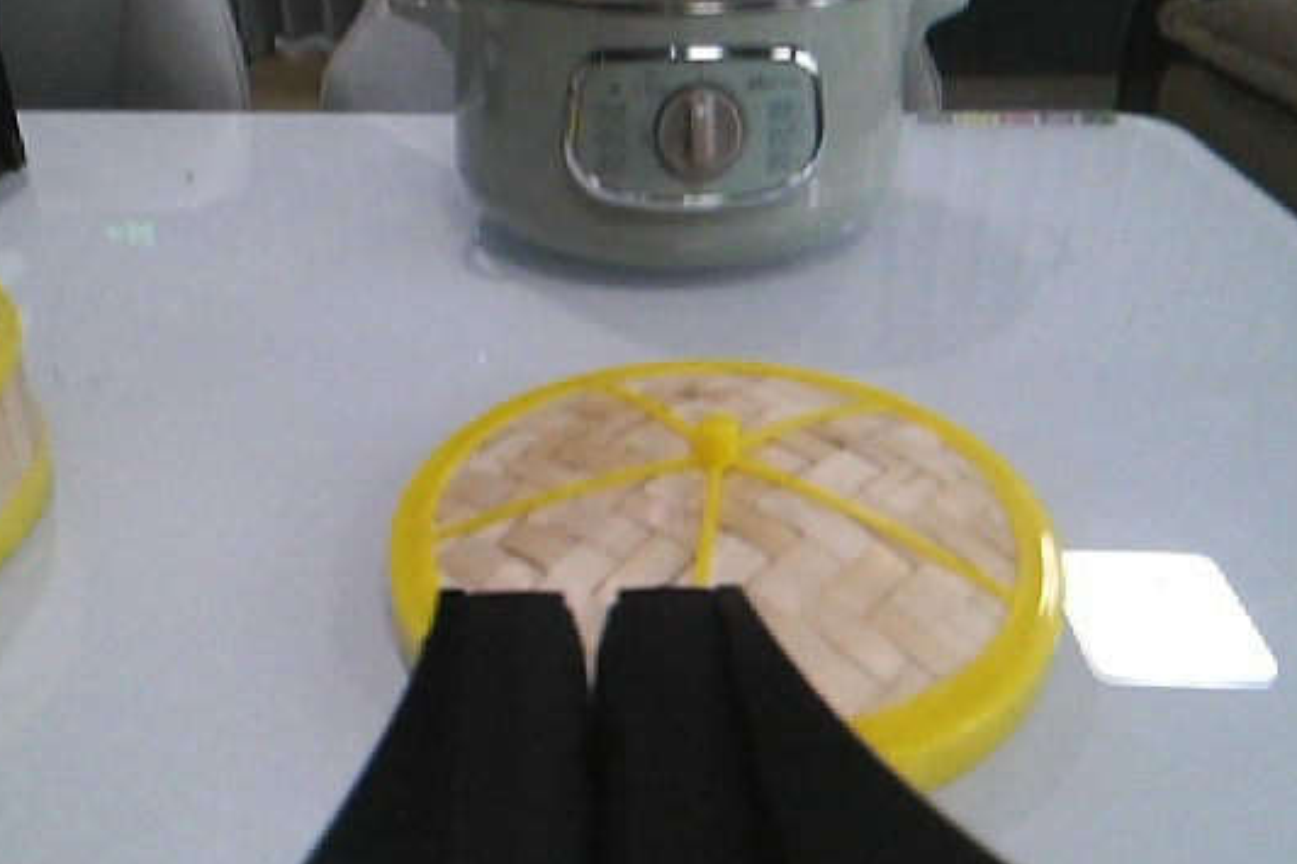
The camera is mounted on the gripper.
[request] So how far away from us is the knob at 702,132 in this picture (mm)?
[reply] I'd estimate 550 mm.
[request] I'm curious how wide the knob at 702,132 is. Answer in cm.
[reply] About 4.0 cm across.
